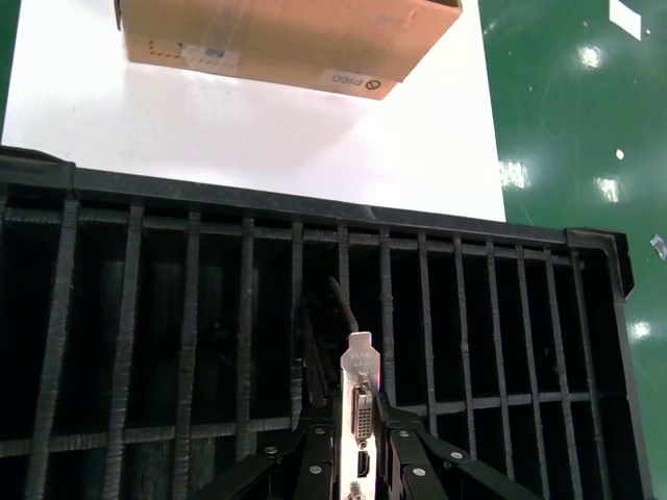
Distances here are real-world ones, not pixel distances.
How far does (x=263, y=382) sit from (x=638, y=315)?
199.0cm

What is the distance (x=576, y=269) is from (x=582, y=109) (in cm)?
184.8

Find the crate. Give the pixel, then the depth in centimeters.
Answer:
(155,186), 26.8 centimeters

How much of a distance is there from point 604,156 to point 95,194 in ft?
7.22

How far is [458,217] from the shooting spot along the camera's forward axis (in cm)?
36.1

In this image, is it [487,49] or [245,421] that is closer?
[245,421]

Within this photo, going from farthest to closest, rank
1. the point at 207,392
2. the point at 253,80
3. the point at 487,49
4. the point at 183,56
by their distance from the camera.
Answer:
the point at 487,49, the point at 253,80, the point at 183,56, the point at 207,392

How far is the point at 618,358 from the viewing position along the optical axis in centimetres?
40.6

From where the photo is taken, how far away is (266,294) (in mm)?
374

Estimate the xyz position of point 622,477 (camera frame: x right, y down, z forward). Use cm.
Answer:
(27.9, 21.9, 39.2)

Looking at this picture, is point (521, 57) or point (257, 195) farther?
point (521, 57)

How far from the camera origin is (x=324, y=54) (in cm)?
43.8

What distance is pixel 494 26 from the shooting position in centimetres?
179.4

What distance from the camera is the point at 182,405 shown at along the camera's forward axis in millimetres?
273

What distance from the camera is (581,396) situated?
16.03 inches

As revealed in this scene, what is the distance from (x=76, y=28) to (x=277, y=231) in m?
0.32

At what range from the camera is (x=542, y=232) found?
402mm

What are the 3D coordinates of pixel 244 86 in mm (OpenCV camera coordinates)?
(-106, -192, 471)

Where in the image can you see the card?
(360, 417)
